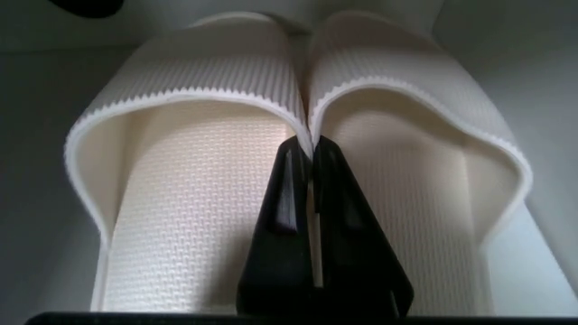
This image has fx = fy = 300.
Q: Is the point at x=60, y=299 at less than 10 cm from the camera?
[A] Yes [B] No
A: B
